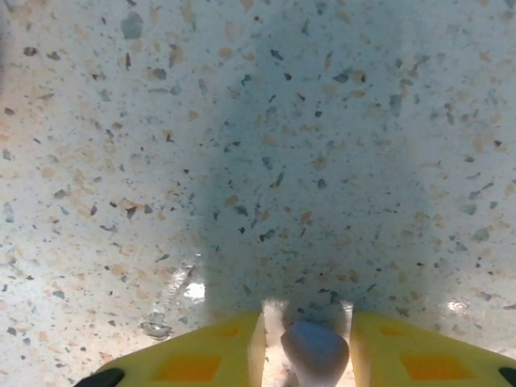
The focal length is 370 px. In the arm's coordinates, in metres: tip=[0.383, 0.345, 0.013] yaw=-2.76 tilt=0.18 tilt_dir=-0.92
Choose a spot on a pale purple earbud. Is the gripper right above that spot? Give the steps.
Pale purple earbud: pixel (314, 352)
Spot straight below the gripper: (308, 330)
Error right in the image ~ 0.001 m
Error up in the image ~ 0.001 m
Image right, in the arm's axes = (cos(yaw), sin(yaw)) = (cos(-2.76), sin(-2.76)) = (-0.928, -0.372)
Image up, in the arm's axes = (-sin(yaw), cos(yaw)) = (0.372, -0.928)
Move = error right * image right + error up * image up = 0.001 * (-0.928, -0.372) + 0.001 * (0.372, -0.928) = (-0.001, -0.001) m
Target = tip + move = (0.383, 0.345) + (-0.001, -0.001) = (0.382, 0.344) m
Length of the move = sqrt((-0.001)**2 + (-0.001)**2) = 0.001 m
Lined up (within 0.02 m)? 0.001 < 0.02, so yes
